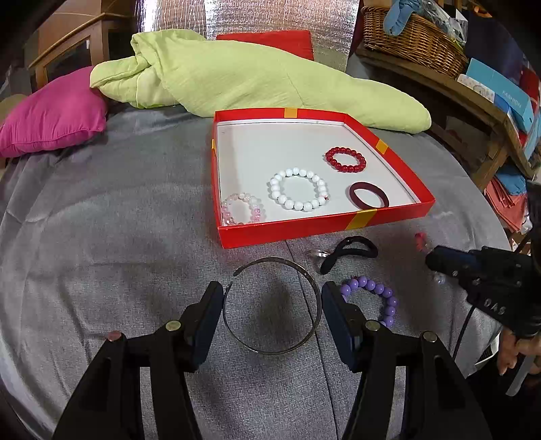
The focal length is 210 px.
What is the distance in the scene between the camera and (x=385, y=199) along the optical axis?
8.91 inches

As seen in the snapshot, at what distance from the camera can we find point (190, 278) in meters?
0.161

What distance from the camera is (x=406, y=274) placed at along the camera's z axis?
0.574 ft

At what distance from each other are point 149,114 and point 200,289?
42.0 cm

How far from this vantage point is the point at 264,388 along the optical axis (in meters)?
0.116

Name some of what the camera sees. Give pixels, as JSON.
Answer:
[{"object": "light blue box", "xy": [507, 90]}, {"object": "wooden shelf", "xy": [450, 85]}, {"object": "wicker basket", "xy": [416, 41]}]

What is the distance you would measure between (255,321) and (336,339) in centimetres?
7.5

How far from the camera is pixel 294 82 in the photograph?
13.49 inches

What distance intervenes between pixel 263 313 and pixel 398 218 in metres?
0.187

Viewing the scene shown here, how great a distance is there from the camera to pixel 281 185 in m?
0.235

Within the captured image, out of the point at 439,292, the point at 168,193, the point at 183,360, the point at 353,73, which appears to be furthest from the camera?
the point at 353,73

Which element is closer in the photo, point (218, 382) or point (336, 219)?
point (218, 382)

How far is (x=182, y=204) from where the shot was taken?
0.698 ft

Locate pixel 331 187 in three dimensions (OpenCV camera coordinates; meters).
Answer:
(0.073, -0.054, 0.239)

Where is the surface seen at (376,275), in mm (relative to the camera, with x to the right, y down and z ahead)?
(99, 40, 174)

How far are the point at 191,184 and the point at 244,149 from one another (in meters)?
0.098

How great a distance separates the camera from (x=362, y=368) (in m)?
0.063

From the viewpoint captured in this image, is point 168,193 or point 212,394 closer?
point 212,394
